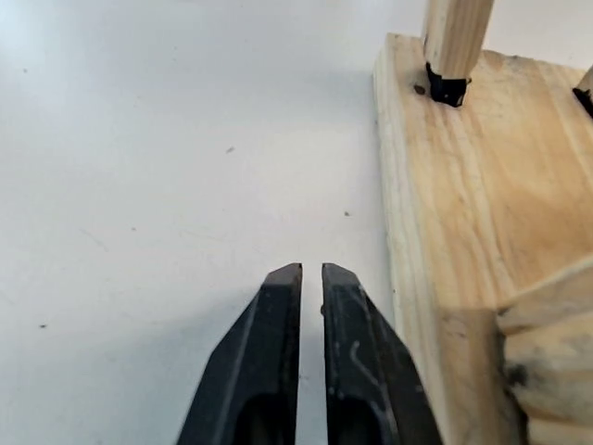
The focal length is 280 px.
For point column 390, row 207 and point column 487, row 371, how much farther from the camera is the first? Roughly is fine.
=> Approx. 4 cm
How far from the camera would you say point column 491, row 82 is? Roughly is fine.
=> Approx. 15 cm
Give an estimate of the distance between point column 491, row 82 and point column 572, row 245. Roughly is fine.
=> Approx. 10 cm
What distance separates point column 444, row 48 from the camera? Roughly is fine.
=> Approx. 13 cm
Tell me if point column 269, row 237 is nearer to the camera than 5 cm. Return a boolean.
=> False
